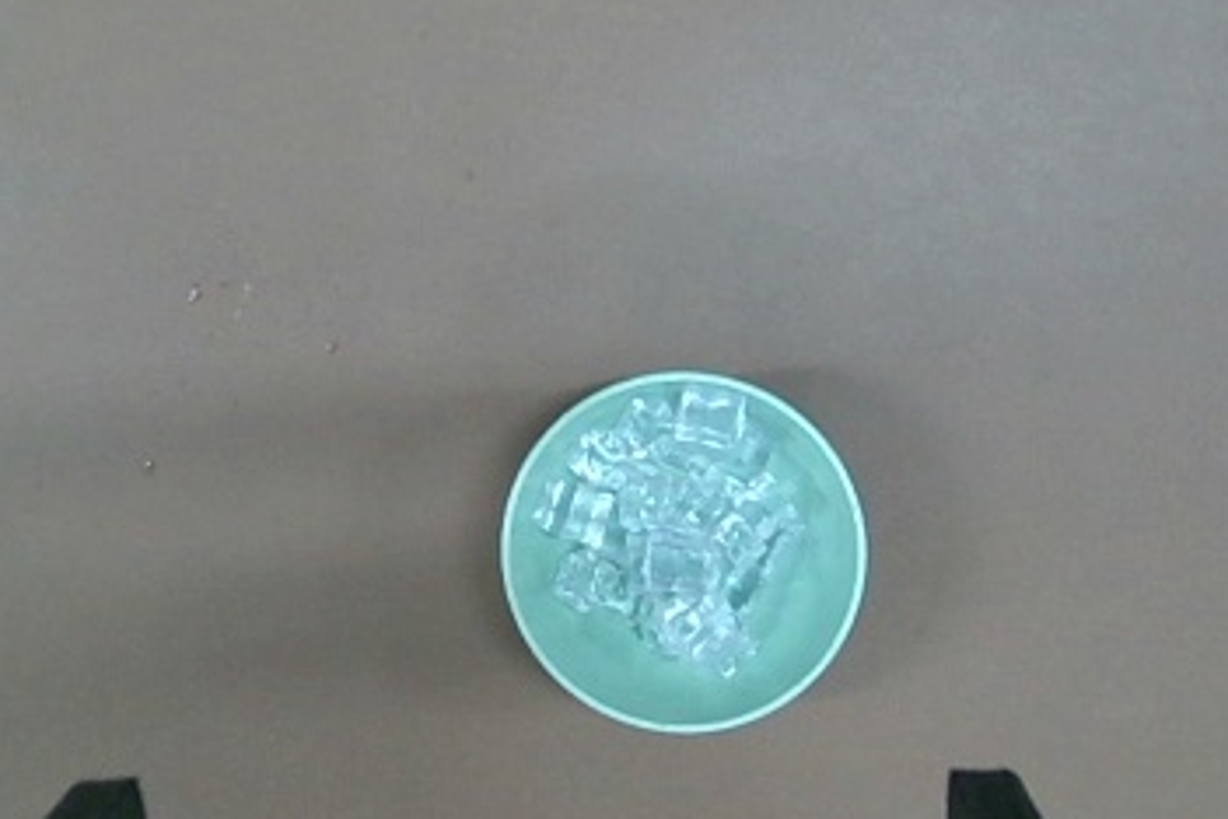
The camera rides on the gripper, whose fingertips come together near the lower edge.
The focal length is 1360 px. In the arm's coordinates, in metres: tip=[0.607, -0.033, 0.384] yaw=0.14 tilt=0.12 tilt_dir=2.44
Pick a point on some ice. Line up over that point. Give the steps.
Ice: pixel (676, 533)
Spot straight below the gripper: (678, 439)
Gap right in the picture ≈ -0.001 m
Gap up in the picture ≈ -0.037 m
Picture right, in the arm's axes = (cos(yaw), sin(yaw)) = (cos(0.14), sin(0.14)) = (0.990, 0.140)
Picture up, in the arm's axes = (-sin(yaw), cos(yaw)) = (-0.140, 0.990)
Move = gap right × picture right + gap up × picture up = -0.001 × (0.990, 0.140) + (-0.037) × (-0.140, 0.990) = (0.004, -0.037) m
Goal = tip + move = (0.607, -0.033) + (0.004, -0.037) = (0.611, -0.070) m
Length of the move = √(0.004² + (-0.037)²) = 0.037 m
Lined up already (within 0.02 m)? 0.037 ≥ 0.02, so no
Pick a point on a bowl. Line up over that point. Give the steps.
Bowl: pixel (788, 649)
Spot straight below the gripper: (678, 439)
Gap right in the picture ≈ 0.041 m
Gap up in the picture ≈ -0.080 m
Picture right, in the arm's axes = (cos(yaw), sin(yaw)) = (cos(0.14), sin(0.14)) = (0.990, 0.140)
Picture up, in the arm's axes = (-sin(yaw), cos(yaw)) = (-0.140, 0.990)
Move = gap right × picture right + gap up × picture up = 0.041 × (0.990, 0.140) + (-0.080) × (-0.140, 0.990) = (0.052, -0.073) m
Goal = tip + move = (0.607, -0.033) + (0.052, -0.073) = (0.659, -0.106) m
Length of the move = √(0.052² + (-0.073)²) = 0.090 m
Lined up already (within 0.02 m)? 0.090 ≥ 0.02, so no
